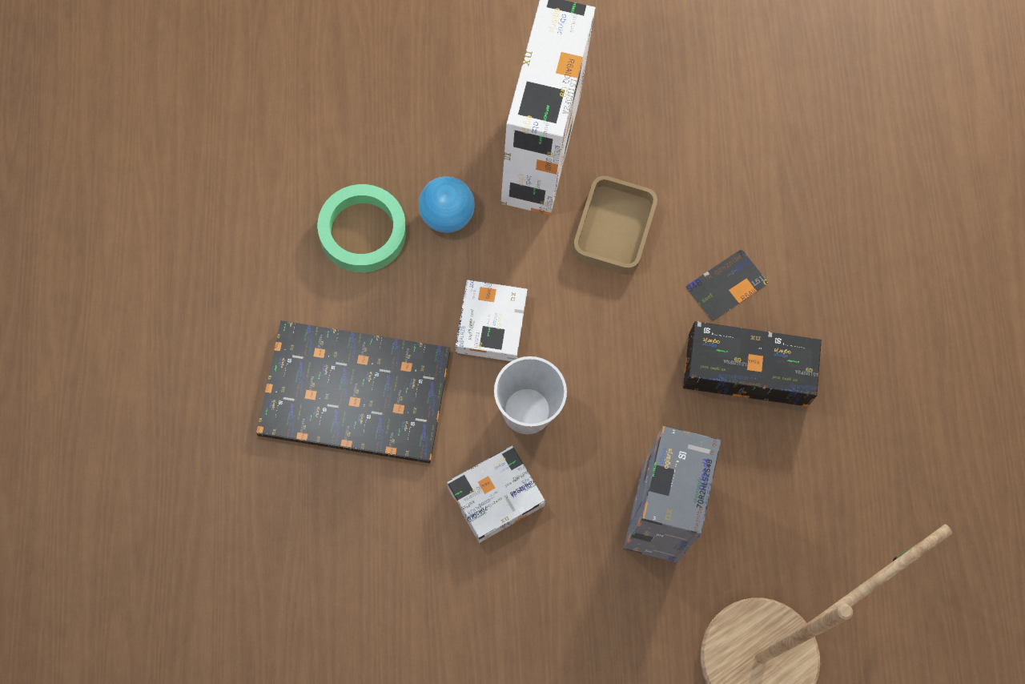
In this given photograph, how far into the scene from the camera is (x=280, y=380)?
1.702m

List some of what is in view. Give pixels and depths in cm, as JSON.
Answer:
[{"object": "book", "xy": [354, 392], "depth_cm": 170.1}]

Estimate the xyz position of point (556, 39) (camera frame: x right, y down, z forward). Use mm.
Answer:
(48, -334, 1624)

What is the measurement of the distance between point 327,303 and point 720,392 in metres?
0.476

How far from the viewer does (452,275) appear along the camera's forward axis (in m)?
1.765

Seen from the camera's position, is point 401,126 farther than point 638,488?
Yes

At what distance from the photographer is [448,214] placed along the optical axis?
172.6 cm

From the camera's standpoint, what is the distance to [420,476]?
5.532 ft

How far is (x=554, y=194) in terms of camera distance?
1.760 metres

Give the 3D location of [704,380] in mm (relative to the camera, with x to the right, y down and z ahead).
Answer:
(220, 45, 1691)

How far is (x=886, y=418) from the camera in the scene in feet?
5.671

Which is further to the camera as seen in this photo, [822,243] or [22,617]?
[822,243]

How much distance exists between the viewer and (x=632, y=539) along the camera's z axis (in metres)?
1.608

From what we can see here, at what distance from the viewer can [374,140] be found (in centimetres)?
181.6

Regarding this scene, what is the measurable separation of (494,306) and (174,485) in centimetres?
42.1

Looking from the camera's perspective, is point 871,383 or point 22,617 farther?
point 871,383

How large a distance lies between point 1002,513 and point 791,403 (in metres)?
0.270

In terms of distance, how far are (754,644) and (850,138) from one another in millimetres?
646
